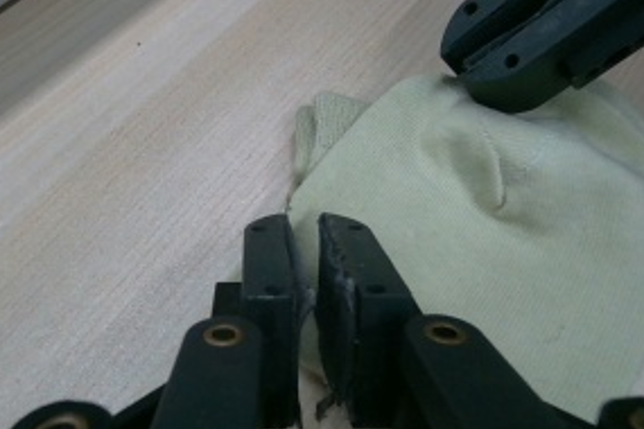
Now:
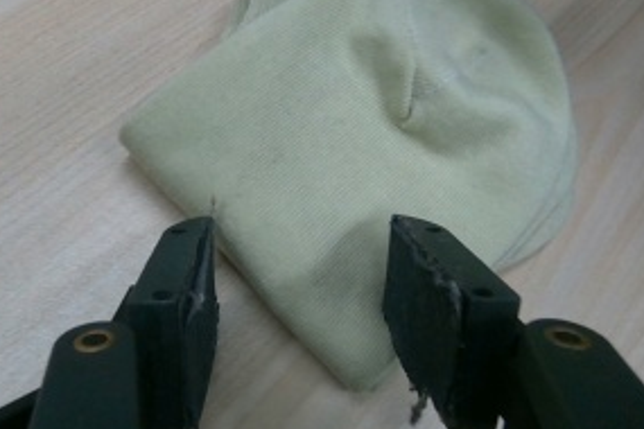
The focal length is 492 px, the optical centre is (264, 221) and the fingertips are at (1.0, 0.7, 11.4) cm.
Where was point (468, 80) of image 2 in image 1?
[557, 156]
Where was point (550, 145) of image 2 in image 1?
out of view
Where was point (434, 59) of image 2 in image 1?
[516, 145]
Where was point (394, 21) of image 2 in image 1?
[461, 120]
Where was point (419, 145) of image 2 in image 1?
[520, 232]
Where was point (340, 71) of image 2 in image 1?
[420, 179]
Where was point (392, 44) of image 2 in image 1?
[466, 140]
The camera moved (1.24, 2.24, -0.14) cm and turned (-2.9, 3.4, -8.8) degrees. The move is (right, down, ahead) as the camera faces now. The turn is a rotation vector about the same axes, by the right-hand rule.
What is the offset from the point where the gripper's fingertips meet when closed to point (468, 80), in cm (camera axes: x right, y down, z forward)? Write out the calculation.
In image 1: (557, 156)
Lens distortion: small
With the camera's turn undone = (557, 156) rotated by (2.9, -3.4, 8.8) degrees = (528, 175)
Disparity in y = 175 - 80 = 95 px
Pixels from centre = 175 - 221 = -46 px
Depth = (focal length · move down - pixels from centre · move ahead) / disparity = (492 · 2.24 - (-46) · (-0.14)) / 95 = (1102.08 - 6.44) / 95 = 1095.64 / 95 = 11.5 cm
Right of the camera = (x - centre x) · depth / focal length = (468 - 264) · 11.5 / 492 = 4.8 cm
Down from the camera = (y - centre y) · depth / focal length = (80 - 221) · 11.5 / 492 = -3.3 cm
Offset = (right, down, depth) - fingertips = (4.8, -3.3, 11.5) - (1.0, 0.7, 11.4) = (3.8, -4.0, 0.1) cm
Would the fingertips close on that exact spot? no
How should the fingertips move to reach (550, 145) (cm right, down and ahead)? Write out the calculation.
In image 1: out of view, so can't triangulate
Estimated depth ≈ 10.9 cm
Right of the camera = (x - centre x) · depth / focal length = (550 - 264) · 10.9 / 492 = 6.3 cm
Down from the camera = (y - centre y) · depth / focal length = (145 - 221) · 10.9 / 492 = -1.7 cm
Offset = (right, down, depth) - fingertips = (6.3, -1.7, 10.9) - (1.0, 0.7, 11.4) = (5.3, -2.4, -0.5) cm
Would the fingertips close on that exact spot? no
